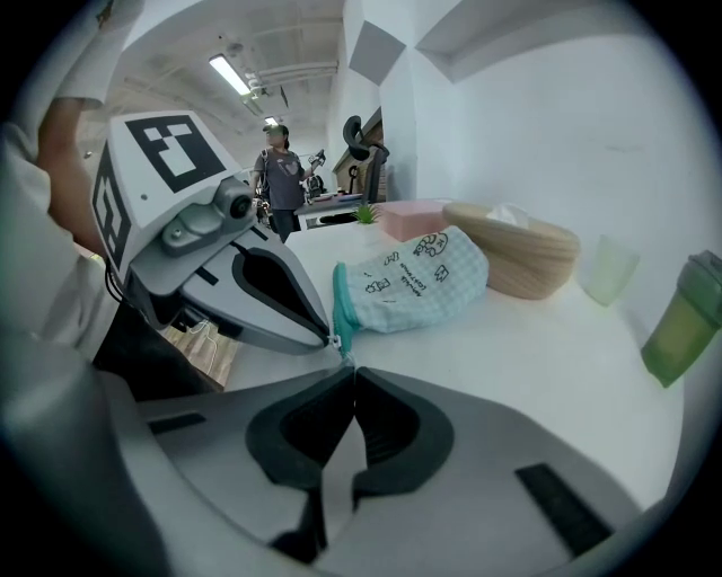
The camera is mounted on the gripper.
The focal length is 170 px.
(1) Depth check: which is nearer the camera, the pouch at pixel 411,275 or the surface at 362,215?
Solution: The pouch at pixel 411,275 is closer to the camera.
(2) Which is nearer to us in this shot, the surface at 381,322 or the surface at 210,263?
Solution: The surface at 210,263 is closer.
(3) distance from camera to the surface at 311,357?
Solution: About 140 mm from the camera.
